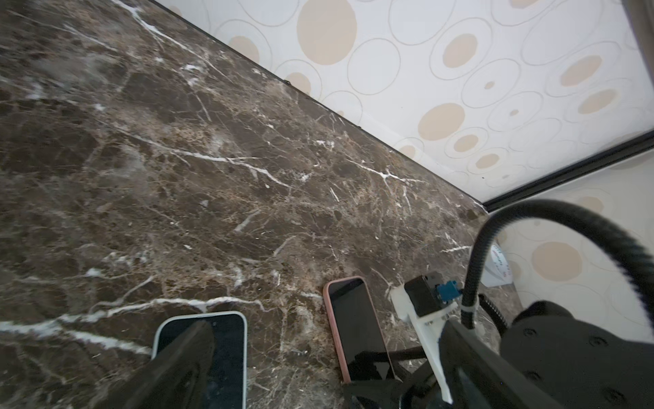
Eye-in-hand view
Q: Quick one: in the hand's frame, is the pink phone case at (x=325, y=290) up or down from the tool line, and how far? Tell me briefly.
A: It's 14.1 centimeters down.
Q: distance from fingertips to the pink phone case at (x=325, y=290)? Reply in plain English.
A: Straight-line range from the fingertips to the pink phone case: 21.0 centimeters.
